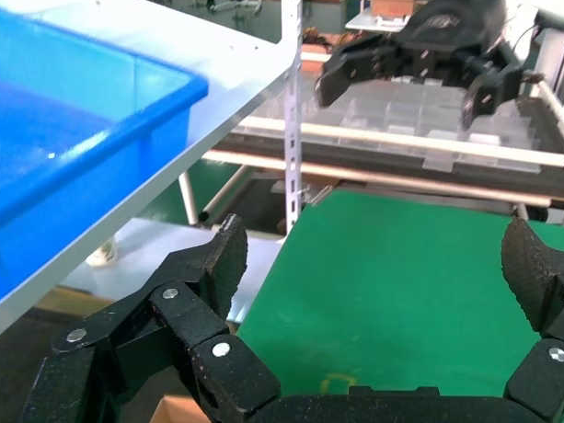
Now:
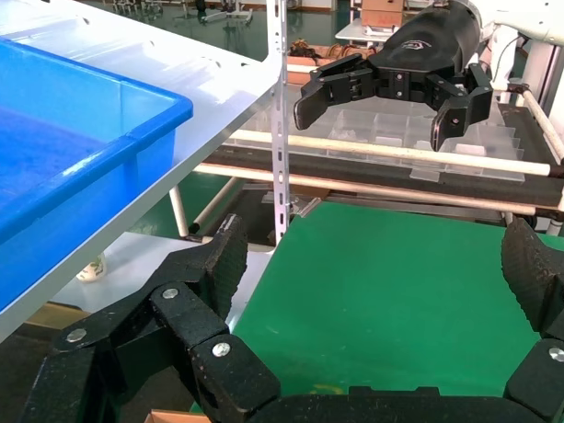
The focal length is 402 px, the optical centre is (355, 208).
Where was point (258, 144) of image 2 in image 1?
[269, 132]
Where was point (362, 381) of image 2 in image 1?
[374, 371]
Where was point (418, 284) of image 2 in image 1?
[431, 274]
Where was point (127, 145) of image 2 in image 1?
[141, 122]
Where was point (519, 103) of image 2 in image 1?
[534, 93]
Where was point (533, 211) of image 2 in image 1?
[548, 202]
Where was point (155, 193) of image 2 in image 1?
[167, 176]
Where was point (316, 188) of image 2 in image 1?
[326, 178]
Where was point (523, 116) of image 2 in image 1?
[538, 106]
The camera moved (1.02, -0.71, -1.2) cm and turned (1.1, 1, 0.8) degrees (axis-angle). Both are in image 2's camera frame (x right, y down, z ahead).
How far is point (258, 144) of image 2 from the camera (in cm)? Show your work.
In image 1: (269, 132)
Lens distortion: small
Corrected for the turn = (269, 132) rotated by (-1.1, -1, -0.8) degrees = (261, 141)
Parallax in x = 261 - 258 = 3 px, too small to triangulate
Estimated depth: about 108.3 cm
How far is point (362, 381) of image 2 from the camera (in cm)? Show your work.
In image 1: (374, 371)
Lens distortion: small
Corrected for the turn = (374, 371) rotated by (-1.1, -1, -0.8) degrees = (369, 380)
Parallax in x = 369 - 362 = 7 px, too small to triangulate
Estimated depth: about 50.5 cm
